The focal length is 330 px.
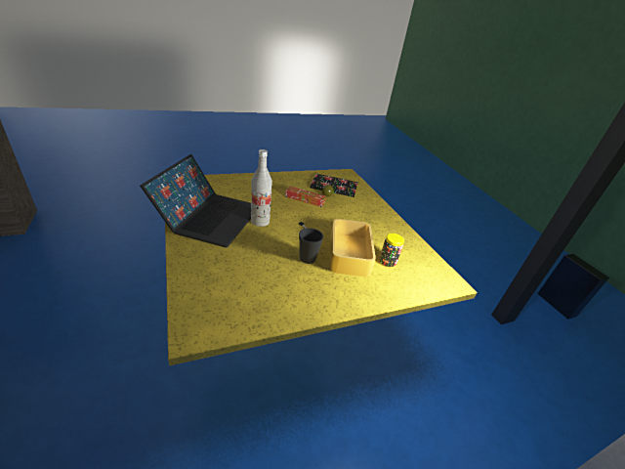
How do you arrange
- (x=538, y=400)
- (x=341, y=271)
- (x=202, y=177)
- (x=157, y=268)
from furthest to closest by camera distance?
(x=157, y=268) > (x=538, y=400) > (x=202, y=177) > (x=341, y=271)

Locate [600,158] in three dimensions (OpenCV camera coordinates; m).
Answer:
(1.407, -0.370, 1.638)

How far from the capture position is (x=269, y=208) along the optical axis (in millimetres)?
1319

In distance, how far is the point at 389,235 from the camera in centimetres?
119.5

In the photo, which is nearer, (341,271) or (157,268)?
(341,271)

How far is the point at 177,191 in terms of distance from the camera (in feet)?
4.214

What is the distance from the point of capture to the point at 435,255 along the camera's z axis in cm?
132.5

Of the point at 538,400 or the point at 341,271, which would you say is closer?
the point at 341,271

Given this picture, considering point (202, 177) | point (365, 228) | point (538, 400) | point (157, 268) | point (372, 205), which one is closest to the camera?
point (365, 228)

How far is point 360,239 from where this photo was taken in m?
1.346

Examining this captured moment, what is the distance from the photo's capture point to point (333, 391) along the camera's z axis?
174.1 centimetres

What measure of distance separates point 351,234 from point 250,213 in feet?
1.392

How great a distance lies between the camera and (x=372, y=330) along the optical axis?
82.67 inches

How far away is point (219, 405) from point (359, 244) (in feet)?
3.443

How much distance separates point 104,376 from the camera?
1657mm

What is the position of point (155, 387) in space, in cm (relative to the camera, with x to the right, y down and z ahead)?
(-77.0, 75.1, 164.5)

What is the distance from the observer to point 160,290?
2.156 meters

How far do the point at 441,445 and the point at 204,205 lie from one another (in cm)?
155.5

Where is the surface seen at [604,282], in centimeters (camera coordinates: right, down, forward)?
(195.1, 32.3, 223.4)

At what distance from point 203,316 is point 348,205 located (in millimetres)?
864

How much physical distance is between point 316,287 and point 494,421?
4.447 feet

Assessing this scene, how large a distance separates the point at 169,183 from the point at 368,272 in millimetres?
807
